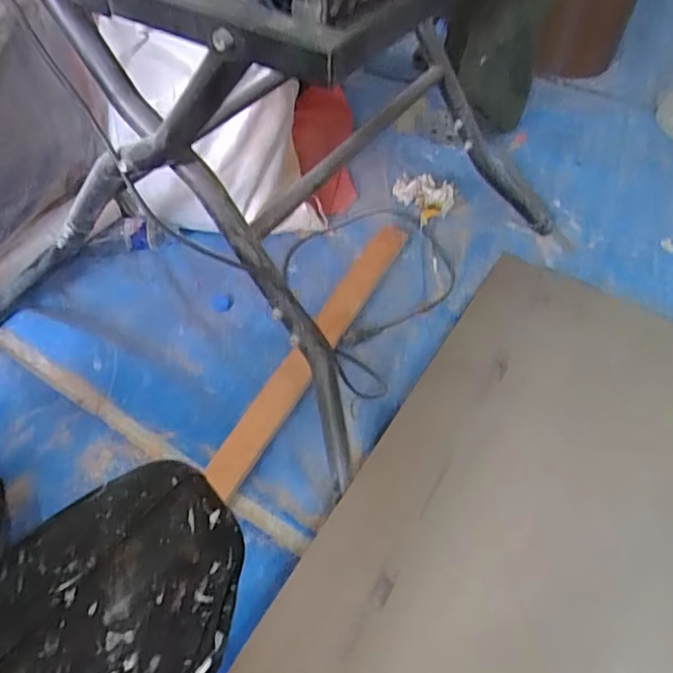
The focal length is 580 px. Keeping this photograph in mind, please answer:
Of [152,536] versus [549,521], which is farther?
[549,521]

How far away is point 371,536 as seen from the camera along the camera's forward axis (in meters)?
0.69

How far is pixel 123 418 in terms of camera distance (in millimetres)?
842

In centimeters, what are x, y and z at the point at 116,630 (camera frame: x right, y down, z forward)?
(-14.5, 19.4, 38.0)

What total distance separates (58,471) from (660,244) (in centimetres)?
117.2

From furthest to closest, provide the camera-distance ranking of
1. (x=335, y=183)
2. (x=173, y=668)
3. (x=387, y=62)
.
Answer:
1. (x=387, y=62)
2. (x=335, y=183)
3. (x=173, y=668)

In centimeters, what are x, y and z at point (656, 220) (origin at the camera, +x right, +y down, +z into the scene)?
(67.3, -24.4, 121.3)

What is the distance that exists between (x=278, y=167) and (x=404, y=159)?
1.251 feet

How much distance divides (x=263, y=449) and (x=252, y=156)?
0.52 m

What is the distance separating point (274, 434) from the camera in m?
0.82

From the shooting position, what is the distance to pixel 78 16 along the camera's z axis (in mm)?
543

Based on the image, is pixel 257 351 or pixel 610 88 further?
pixel 610 88

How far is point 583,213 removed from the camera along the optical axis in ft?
4.11

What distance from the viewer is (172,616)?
0.41 m

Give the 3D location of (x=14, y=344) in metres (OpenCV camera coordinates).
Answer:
(-0.511, 0.013, 0.916)

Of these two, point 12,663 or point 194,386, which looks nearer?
point 12,663

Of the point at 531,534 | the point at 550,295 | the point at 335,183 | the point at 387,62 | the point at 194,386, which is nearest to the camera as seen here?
the point at 531,534

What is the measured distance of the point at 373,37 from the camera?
16.51 inches

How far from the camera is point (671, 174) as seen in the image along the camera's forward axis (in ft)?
4.33

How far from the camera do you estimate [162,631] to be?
40.1 cm

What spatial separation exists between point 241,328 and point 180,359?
11.1 centimetres

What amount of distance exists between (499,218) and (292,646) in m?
0.89

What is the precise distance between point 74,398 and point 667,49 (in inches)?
73.27
